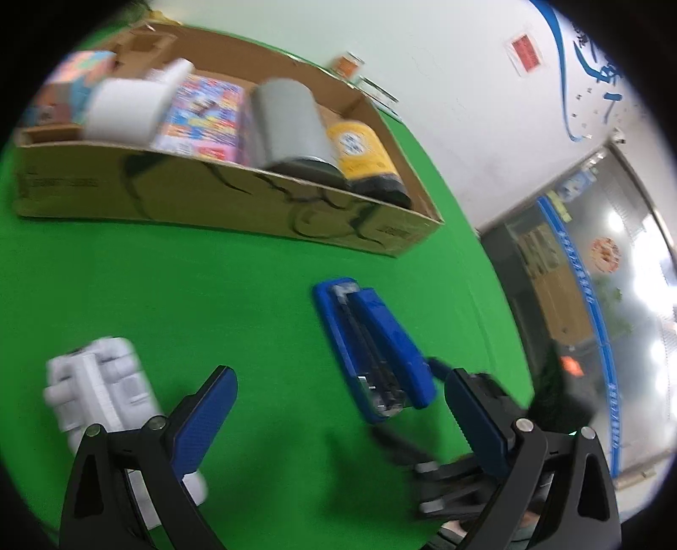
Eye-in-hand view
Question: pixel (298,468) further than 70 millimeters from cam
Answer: yes

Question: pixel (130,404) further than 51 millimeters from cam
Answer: yes

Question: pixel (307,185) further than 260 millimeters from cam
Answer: no

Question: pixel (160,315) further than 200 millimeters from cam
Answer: no

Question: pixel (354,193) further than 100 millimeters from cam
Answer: yes

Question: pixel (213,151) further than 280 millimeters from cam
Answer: no

